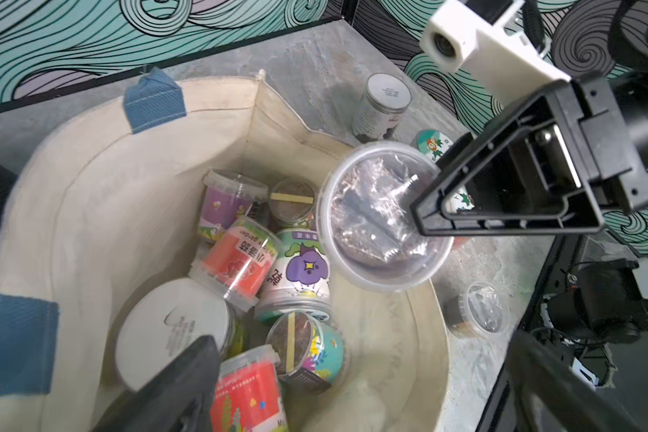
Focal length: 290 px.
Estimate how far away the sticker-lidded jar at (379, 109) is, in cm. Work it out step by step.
Physical span ≈ 7.6 cm
Edge pixels: (360, 102), (400, 117)
Span in the image = √((400 - 360)² + (117 - 102)²) = 43 px
Depth = focal length × physical span / span in the image = 290 × 7.6 / 43 = 51.3 cm
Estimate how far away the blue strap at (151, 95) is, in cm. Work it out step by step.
Physical span ≈ 3.5 cm
Edge pixels: (144, 76), (161, 124)
Span in the image = √((161 - 144)² + (124 - 76)²) = 51 px
Depth = focal length × physical span / span in the image = 290 × 3.5 / 51 = 19.9 cm
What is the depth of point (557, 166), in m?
0.14
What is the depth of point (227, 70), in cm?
56.1
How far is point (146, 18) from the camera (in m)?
0.49
